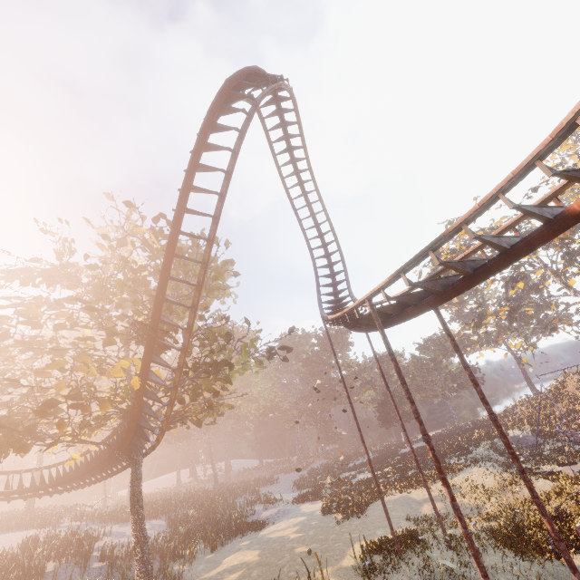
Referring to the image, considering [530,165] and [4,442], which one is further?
[4,442]

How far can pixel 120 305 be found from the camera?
44.4 feet

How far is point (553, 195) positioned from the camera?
6371mm

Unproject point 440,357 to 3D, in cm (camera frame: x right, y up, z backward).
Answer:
(3356, -1502, -6450)

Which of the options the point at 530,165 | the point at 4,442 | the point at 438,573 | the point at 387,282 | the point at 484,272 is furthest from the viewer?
the point at 4,442

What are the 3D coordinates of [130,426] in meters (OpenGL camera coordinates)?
(-7.16, -6.14, -13.05)

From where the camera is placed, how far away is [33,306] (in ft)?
37.6

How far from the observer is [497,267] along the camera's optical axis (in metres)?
6.46

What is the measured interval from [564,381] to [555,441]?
14.5 m

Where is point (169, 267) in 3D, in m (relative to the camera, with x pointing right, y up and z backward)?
(-4.65, 0.85, -11.16)

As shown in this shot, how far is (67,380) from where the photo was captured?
14.2m

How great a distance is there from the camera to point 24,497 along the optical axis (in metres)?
22.2

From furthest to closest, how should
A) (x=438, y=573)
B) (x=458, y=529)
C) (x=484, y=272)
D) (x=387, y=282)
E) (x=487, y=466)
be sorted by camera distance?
(x=487, y=466) → (x=458, y=529) → (x=438, y=573) → (x=387, y=282) → (x=484, y=272)

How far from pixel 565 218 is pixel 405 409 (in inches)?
2125

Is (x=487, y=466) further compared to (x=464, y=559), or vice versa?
(x=487, y=466)

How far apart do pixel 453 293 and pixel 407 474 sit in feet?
84.9

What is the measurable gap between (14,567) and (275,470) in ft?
191

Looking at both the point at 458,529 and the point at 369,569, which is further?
the point at 458,529

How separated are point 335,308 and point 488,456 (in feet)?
79.0

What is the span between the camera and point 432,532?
14508mm

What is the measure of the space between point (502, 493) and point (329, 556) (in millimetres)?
11564

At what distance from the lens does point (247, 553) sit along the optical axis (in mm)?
18484

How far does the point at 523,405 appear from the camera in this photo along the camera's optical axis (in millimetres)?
41250
